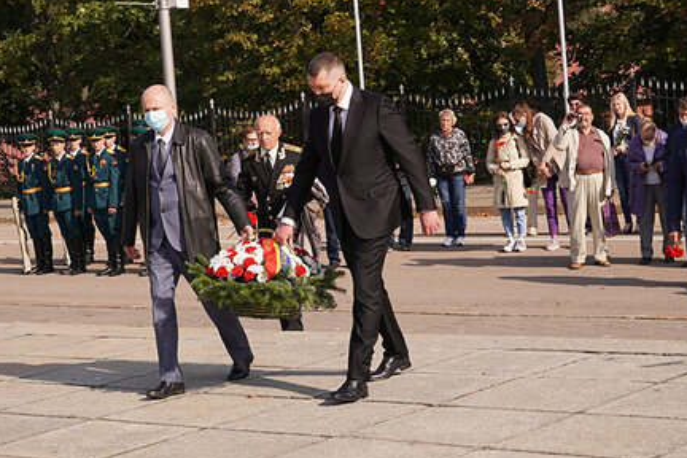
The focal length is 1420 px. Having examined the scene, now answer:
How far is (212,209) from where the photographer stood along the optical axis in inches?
332

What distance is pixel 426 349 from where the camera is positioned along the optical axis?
9.04 meters

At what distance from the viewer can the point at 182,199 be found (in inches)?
321

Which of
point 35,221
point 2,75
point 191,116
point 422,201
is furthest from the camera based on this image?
point 2,75

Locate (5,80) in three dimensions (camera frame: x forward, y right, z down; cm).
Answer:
(4414, -1047, -460)

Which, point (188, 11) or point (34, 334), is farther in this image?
point (188, 11)

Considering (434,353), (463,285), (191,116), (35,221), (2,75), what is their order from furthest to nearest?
(2,75) > (191,116) > (35,221) > (463,285) > (434,353)

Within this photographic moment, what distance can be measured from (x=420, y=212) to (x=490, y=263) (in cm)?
892

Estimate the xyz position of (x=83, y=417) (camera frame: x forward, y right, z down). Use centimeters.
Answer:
(752, -138, 100)

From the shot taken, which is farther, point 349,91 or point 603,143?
point 603,143

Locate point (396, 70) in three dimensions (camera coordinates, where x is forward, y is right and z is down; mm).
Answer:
(38294, 1424, -4228)

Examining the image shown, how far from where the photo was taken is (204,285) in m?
7.55

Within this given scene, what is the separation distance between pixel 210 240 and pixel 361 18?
29.7 meters

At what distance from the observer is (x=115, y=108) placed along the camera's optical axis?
143 ft

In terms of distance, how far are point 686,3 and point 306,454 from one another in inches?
1090

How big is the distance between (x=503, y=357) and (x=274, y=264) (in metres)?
1.77

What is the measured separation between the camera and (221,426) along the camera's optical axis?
701cm

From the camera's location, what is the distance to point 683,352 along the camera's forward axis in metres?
8.14

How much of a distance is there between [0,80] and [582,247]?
32.5m

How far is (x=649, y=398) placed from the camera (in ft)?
22.8

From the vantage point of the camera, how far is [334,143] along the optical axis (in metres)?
7.76

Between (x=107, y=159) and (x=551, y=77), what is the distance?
80.1ft

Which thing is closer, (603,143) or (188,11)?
(603,143)
